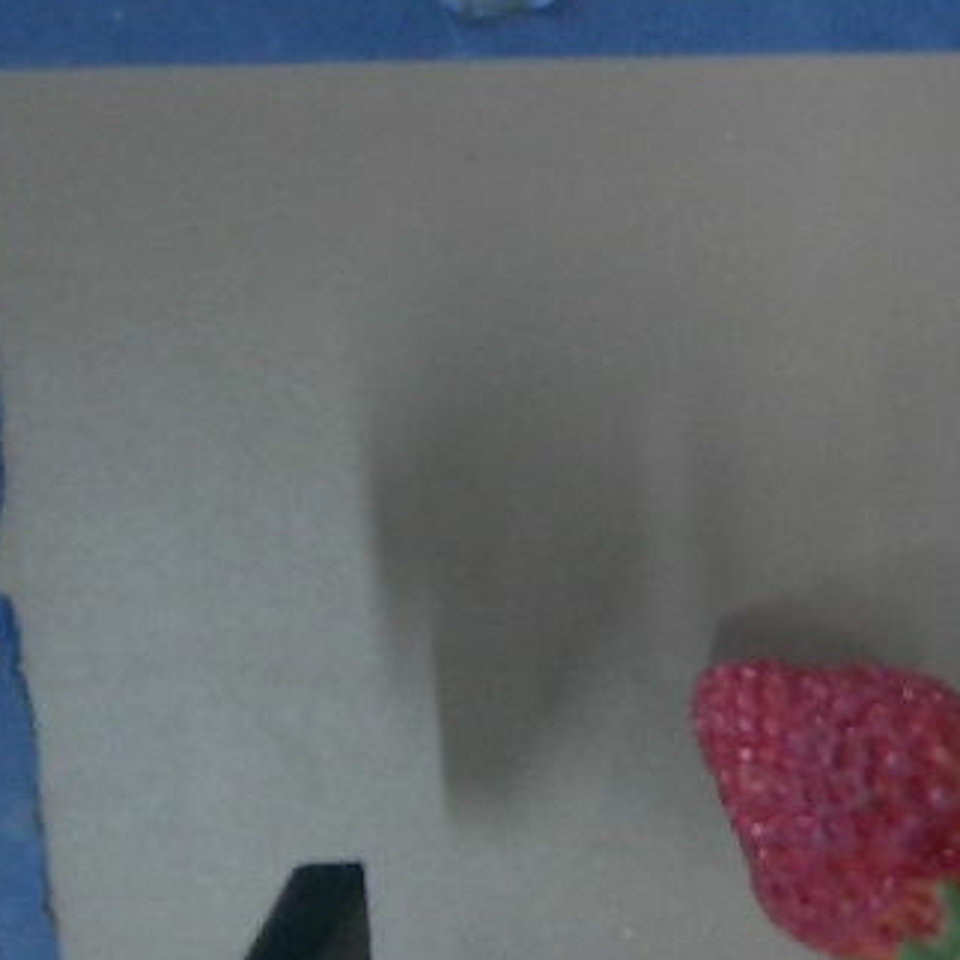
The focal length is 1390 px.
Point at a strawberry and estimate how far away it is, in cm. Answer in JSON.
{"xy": [883, 818], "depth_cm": 14.0}
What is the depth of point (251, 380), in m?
0.154
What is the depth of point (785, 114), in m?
0.149
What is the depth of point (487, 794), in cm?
16.4
